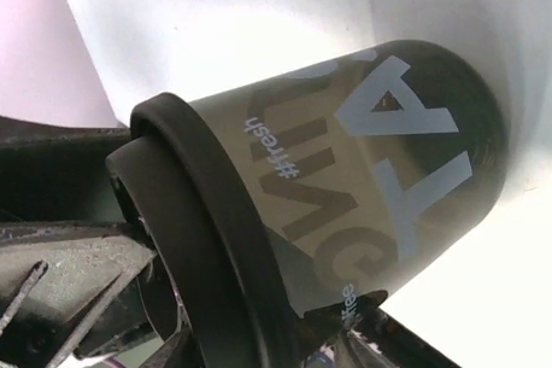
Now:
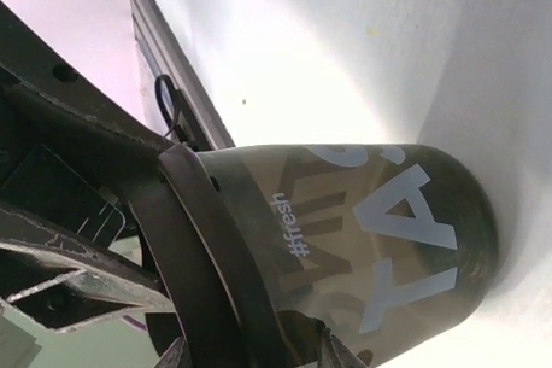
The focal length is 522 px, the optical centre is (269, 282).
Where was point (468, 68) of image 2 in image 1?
out of view
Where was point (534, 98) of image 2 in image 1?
out of view
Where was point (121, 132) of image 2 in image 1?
moved
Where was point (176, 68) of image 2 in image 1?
hidden
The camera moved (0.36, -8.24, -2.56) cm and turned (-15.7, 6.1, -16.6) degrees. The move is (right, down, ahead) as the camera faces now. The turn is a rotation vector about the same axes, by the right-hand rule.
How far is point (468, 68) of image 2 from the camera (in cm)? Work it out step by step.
In image 1: out of view, so can't triangulate
Estimated depth ≈ 14.4 cm
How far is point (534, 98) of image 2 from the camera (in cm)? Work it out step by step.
In image 1: out of view, so can't triangulate
Estimated depth ≈ 12.7 cm
